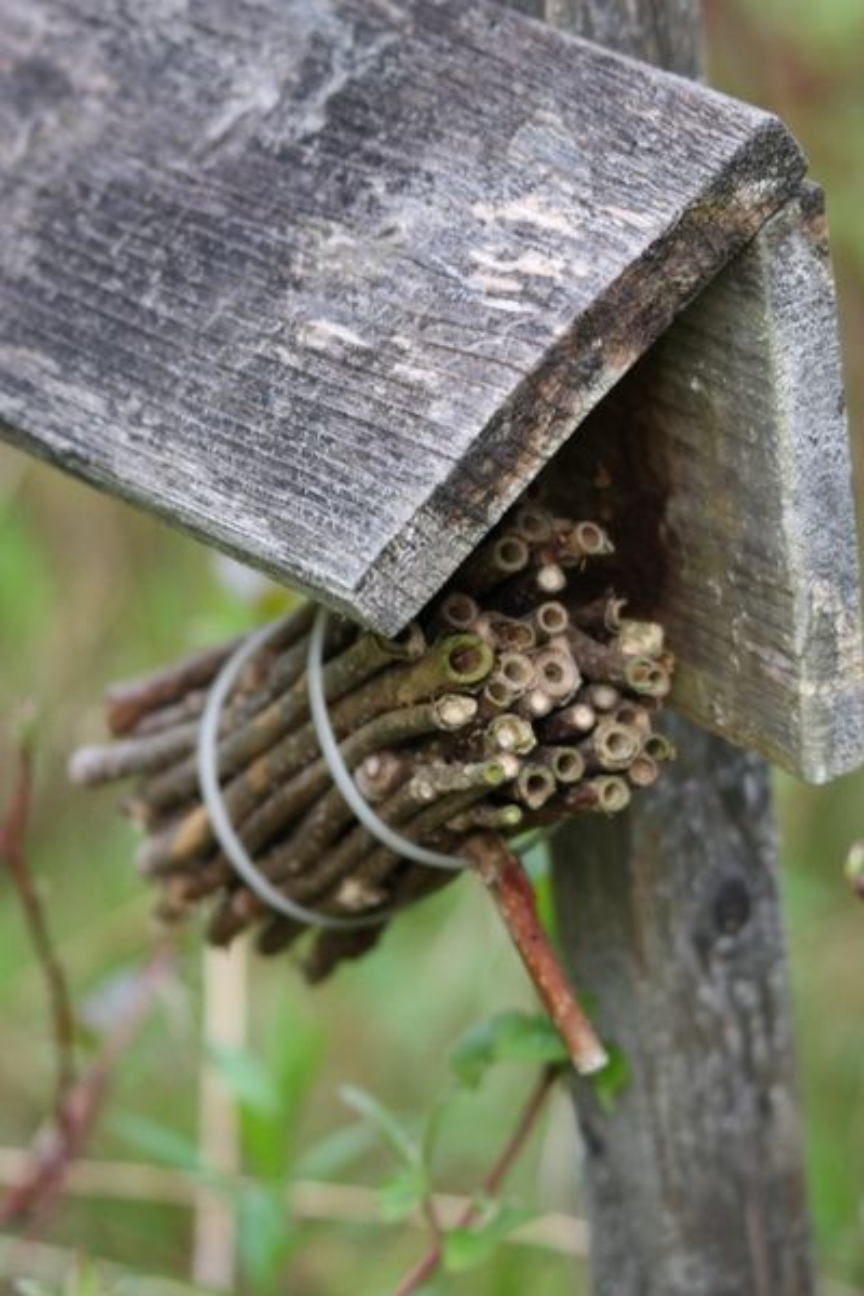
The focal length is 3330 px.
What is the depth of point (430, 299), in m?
0.859
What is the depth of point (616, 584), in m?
0.931
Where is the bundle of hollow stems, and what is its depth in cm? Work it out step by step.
Location: (409, 746)
Opposite edges: (141, 849), (668, 655)
Apparent size = sqrt((668 - 141)^2 + (849 - 655)^2) = 562 px
Real size ≈ 15.3 cm
Depth = focal length * real size / apparent size = 3330 * 15.3 / 562 = 90.7 cm
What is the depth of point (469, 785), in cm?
87.0
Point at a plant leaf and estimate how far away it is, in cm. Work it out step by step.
Location: (504, 1044)
Opposite edges: (450, 1059), (556, 1031)
Apparent size = sqrt((556 - 450)^2 + (1059 - 1031)^2) = 110 px
Real size ≈ 3.3 cm
Depth = focal length * real size / apparent size = 3330 * 3.3 / 110 = 99.9 cm
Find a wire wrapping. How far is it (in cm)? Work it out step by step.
Location: (338, 776)
Opposite edges: (234, 655), (359, 927)
Apparent size = sqrt((359 - 234)^2 + (927 - 655)^2) = 299 px
Real size ≈ 9.0 cm
Depth = focal length * real size / apparent size = 3330 * 9.0 / 299 = 100.2 cm
